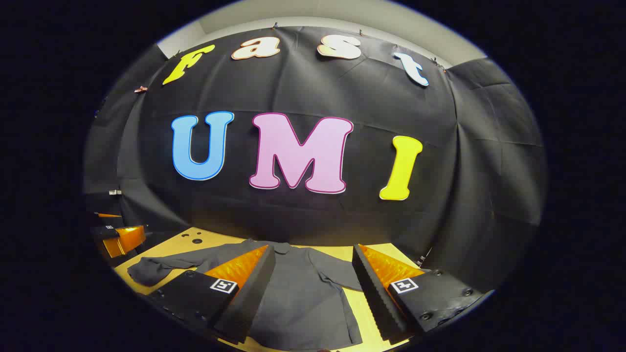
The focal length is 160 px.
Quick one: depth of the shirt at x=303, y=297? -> The depth is 13 in.
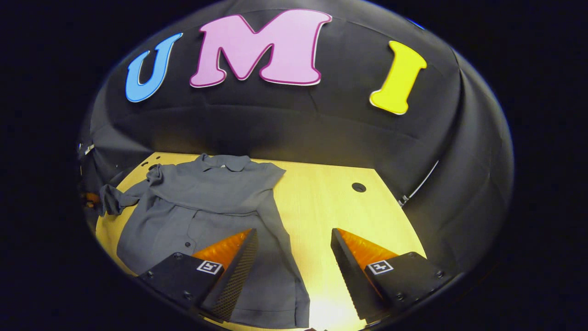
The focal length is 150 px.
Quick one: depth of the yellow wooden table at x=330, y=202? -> The depth is 16 in.
